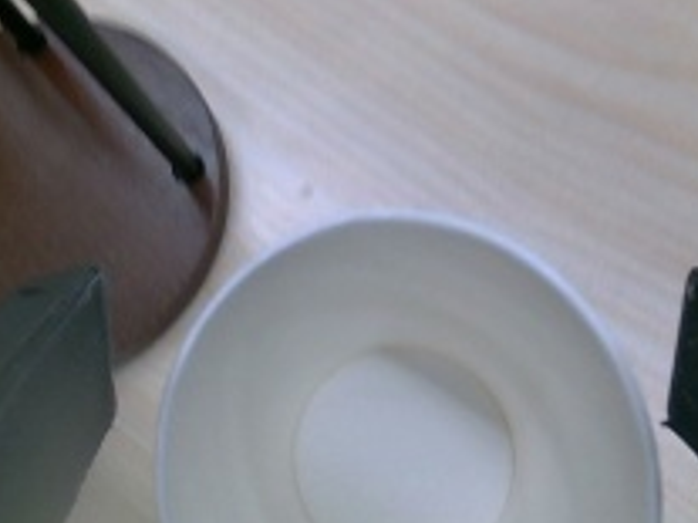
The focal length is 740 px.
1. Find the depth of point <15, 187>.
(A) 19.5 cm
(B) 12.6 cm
A
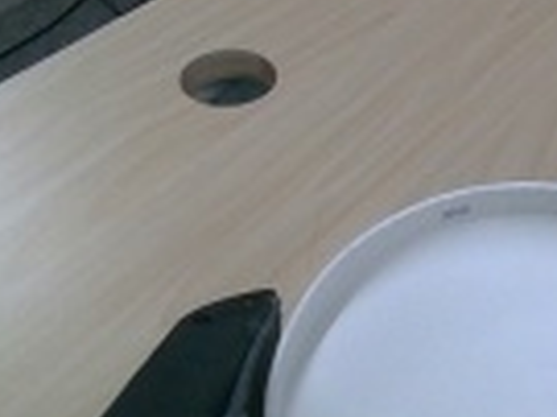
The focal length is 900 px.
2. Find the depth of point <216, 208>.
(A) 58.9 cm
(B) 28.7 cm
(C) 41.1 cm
C
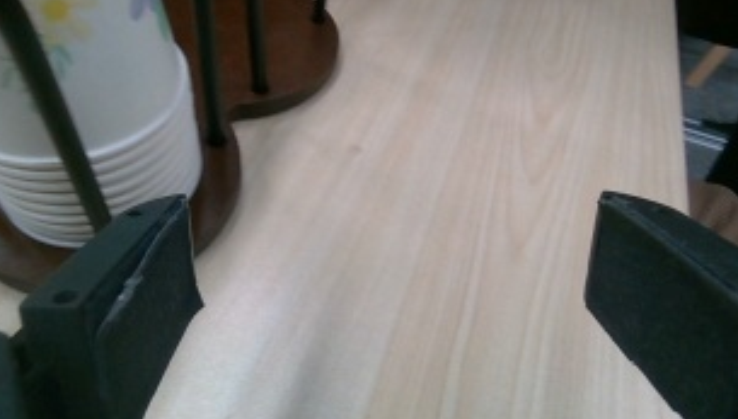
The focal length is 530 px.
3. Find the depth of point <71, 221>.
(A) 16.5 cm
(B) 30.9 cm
A
